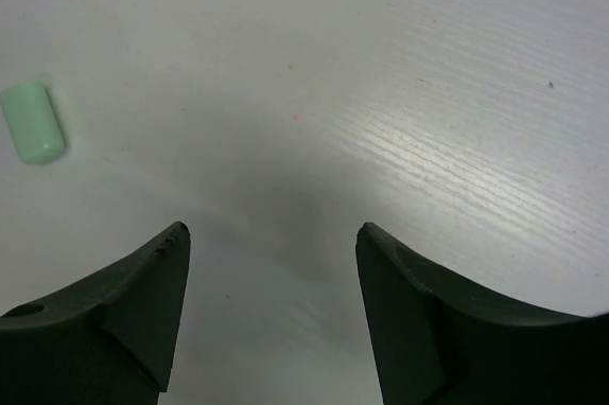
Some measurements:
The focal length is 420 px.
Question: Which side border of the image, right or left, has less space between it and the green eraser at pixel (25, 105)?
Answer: left

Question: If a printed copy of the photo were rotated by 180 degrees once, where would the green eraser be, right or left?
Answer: right

